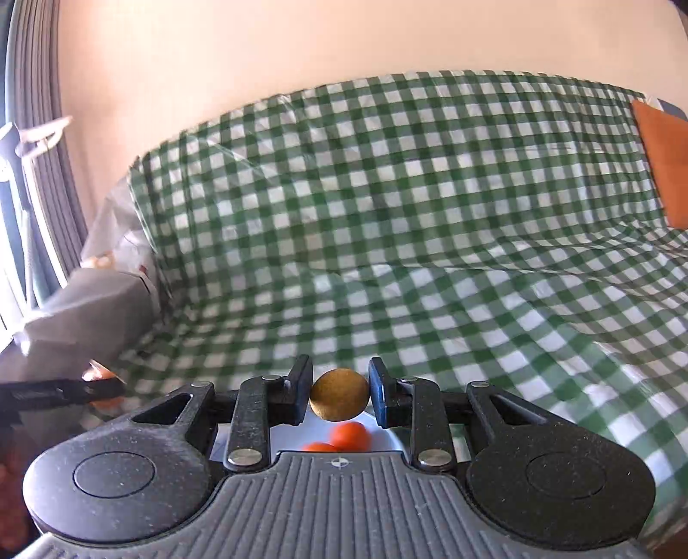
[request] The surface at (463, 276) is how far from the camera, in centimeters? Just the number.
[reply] 53.1
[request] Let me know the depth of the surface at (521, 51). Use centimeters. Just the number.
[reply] 60.2
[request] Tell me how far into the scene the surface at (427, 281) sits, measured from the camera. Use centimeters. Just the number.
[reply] 55.9
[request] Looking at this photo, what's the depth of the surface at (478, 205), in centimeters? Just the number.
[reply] 65.4
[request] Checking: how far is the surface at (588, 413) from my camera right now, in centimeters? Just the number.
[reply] 23.8
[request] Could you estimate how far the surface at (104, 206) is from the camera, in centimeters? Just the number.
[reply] 70.0
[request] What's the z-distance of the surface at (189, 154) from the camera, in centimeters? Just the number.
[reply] 67.6
